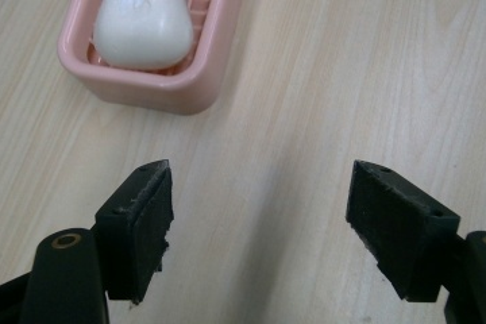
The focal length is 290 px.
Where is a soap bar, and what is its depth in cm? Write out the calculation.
Position in the image: (145, 27)
Edges: (93, 35), (192, 35)
Span in the image = 192 - 93 = 99 px
Physical span ≈ 4.8 cm
Depth = focal length * physical span / span in the image = 290 * 4.8 / 99 = 14.1 cm
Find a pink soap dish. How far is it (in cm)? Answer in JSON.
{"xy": [178, 89], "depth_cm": 14.7}
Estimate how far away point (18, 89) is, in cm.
18.9
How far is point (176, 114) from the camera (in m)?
0.176
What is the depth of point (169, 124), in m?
0.175
